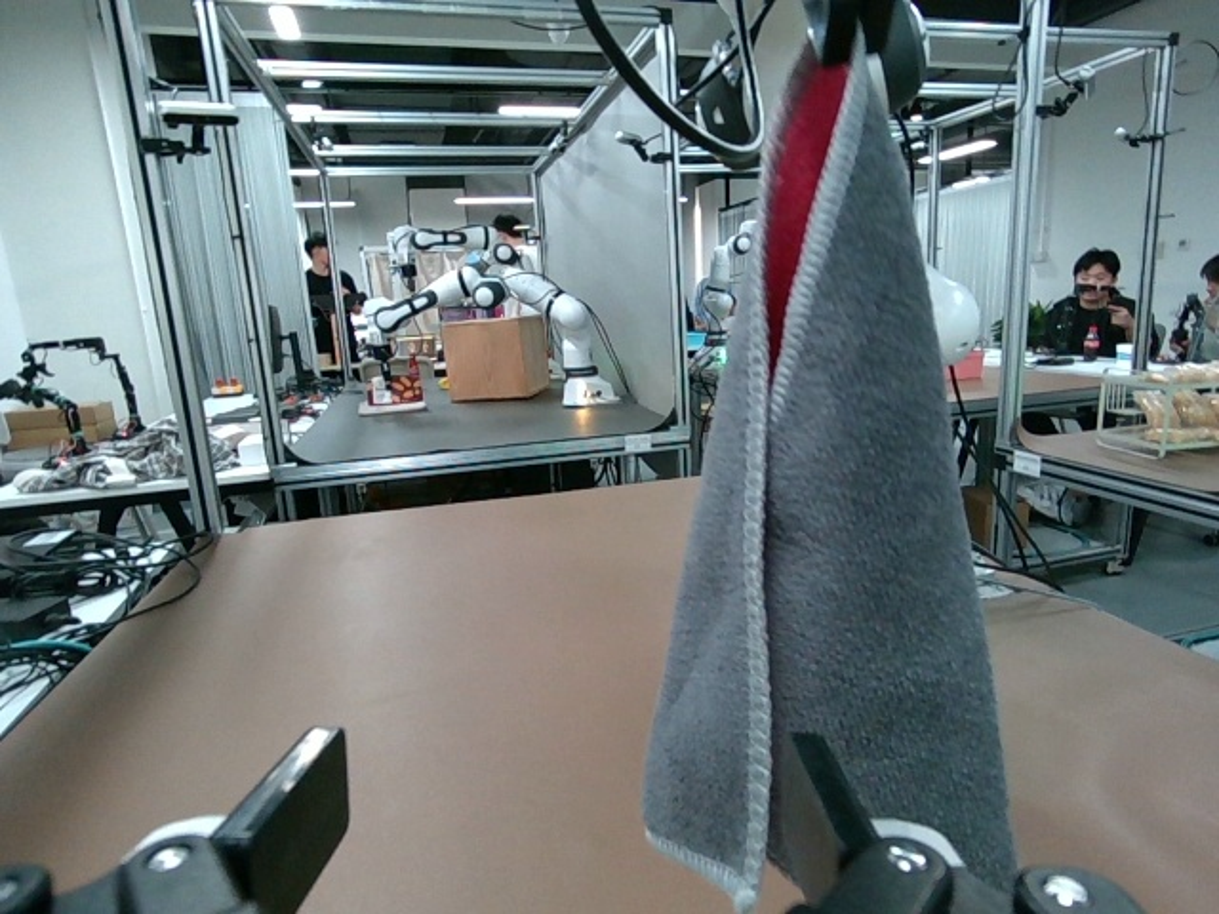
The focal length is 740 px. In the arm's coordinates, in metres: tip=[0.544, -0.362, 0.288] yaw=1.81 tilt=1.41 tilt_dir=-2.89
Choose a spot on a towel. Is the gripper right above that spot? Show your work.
Towel: at (839, 516)
Where the gripper would land: below the image
Gap right in the image ≈ 0.065 m
Gap up in the image ≈ 0.017 m
Image right, in the arm's axes = (cos(yaw), sin(yaw)) = (cos(1.81), sin(1.81)) = (-0.237, 0.972)
Image up, in the arm's axes = (-sin(yaw), cos(yaw)) = (-0.972, -0.237)
Move = gap right × image right + gap up × image up = 0.065 × (-0.237, 0.972) + 0.017 × (-0.972, -0.237) = (-0.032, 0.059) m
Target = tip + move = (0.544, -0.362) + (-0.032, 0.059) = (0.512, -0.303) m
Distance to move = √((-0.032)² + 0.059²) = 0.067 m
Lined up (within 0.02 m)? 0.067 ≥ 0.02, so no
